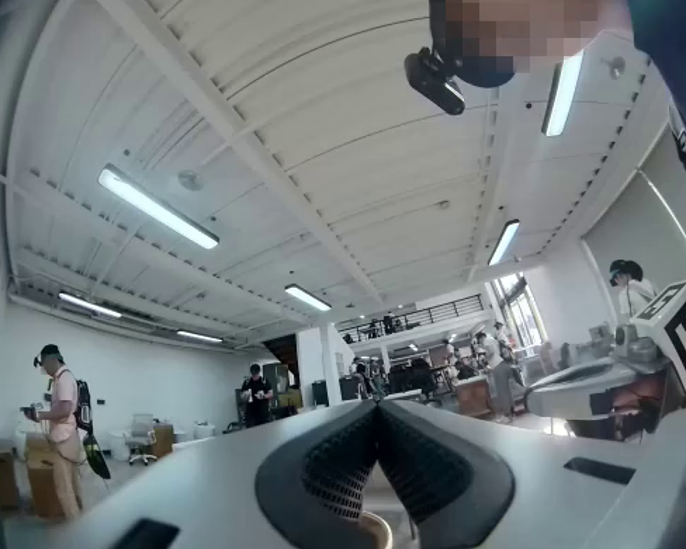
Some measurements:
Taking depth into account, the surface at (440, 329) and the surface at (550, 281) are 3.30 m apart.
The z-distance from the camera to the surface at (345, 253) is 2.96 m.
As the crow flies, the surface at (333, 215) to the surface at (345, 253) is 0.68 m.
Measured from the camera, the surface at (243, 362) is 6.03 m away.
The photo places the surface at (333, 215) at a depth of 2.41 m.
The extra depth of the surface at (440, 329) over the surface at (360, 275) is 2.33 m.
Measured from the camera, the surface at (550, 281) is 3.48 m away.
